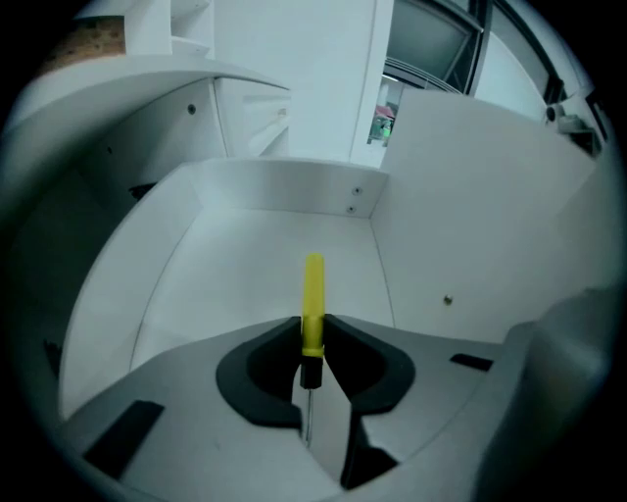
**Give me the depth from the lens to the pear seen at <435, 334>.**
I don't see the pear anywhere in the frame.

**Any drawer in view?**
Yes

